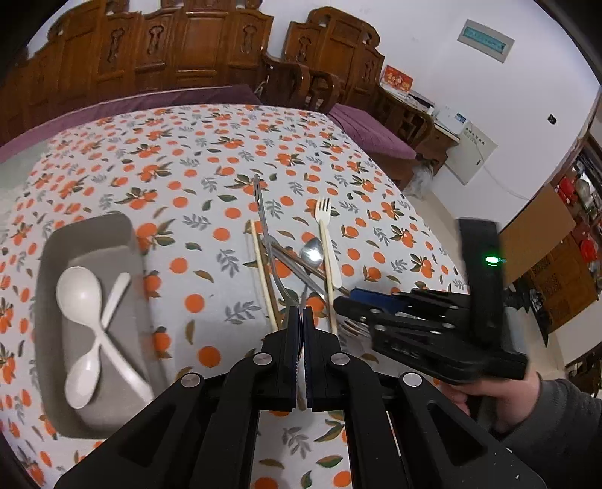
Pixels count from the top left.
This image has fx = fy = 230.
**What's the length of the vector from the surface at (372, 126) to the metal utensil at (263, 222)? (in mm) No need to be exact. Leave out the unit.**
1070

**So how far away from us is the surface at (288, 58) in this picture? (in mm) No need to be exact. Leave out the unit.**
933

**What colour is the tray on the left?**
Grey

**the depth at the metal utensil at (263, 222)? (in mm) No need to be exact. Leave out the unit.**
302

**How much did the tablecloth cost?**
Can't tell from the photo

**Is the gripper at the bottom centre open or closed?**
It looks closed

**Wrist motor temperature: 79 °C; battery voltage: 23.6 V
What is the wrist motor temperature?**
79 °C

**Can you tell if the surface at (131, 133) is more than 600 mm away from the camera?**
No.

